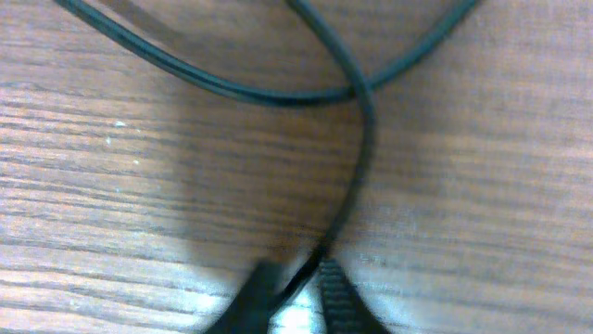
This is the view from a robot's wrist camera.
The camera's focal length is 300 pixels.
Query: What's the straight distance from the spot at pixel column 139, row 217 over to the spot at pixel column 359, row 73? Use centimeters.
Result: 8.8 cm
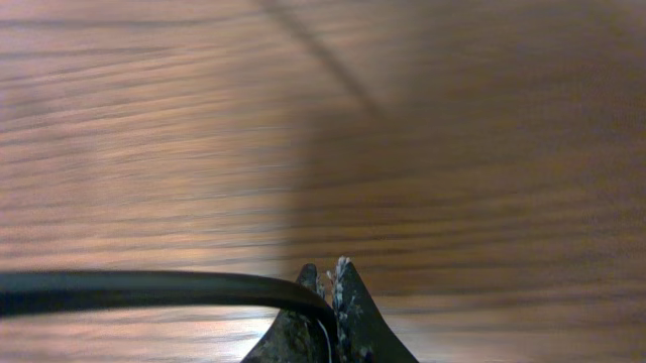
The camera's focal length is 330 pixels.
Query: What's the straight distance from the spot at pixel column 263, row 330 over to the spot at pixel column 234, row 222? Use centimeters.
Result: 4.1 cm
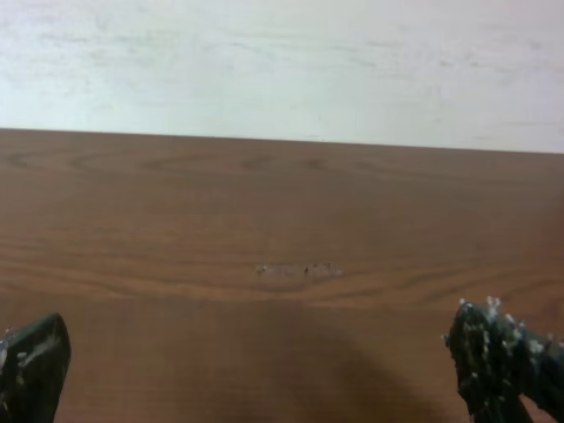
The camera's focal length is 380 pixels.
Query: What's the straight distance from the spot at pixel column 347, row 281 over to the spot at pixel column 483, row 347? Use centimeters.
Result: 27.6 cm
